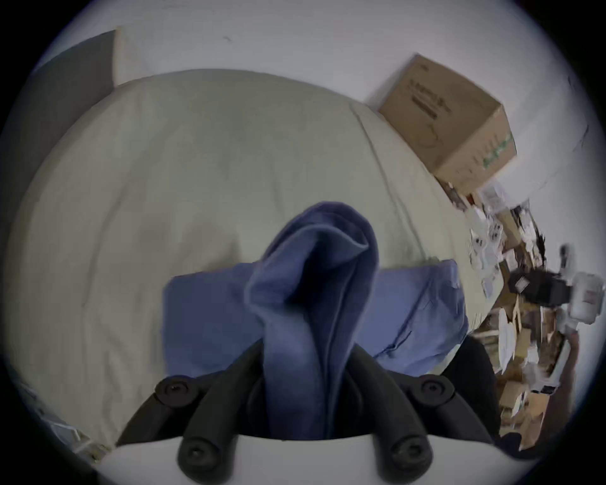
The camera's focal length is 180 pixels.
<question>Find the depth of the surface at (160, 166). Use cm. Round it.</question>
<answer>Around 20 cm.</answer>
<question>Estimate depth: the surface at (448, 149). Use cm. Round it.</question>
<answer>52 cm, roughly.</answer>
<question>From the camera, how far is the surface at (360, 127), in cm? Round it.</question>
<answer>Close to 51 cm.</answer>
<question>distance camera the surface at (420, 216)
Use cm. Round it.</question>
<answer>37 cm from the camera.</answer>
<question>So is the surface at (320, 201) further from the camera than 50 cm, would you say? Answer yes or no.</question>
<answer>No.</answer>
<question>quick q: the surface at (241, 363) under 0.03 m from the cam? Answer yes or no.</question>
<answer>No.</answer>
